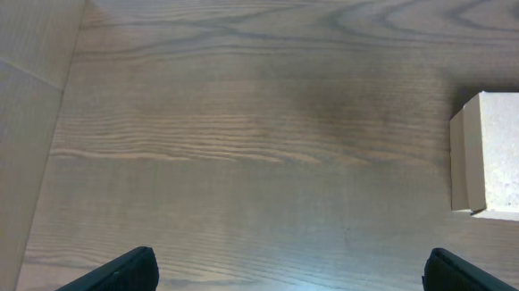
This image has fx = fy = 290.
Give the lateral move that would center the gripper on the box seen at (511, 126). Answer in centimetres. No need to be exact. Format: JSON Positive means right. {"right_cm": 25}
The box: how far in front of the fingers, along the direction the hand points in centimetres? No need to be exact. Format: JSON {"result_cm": 23}
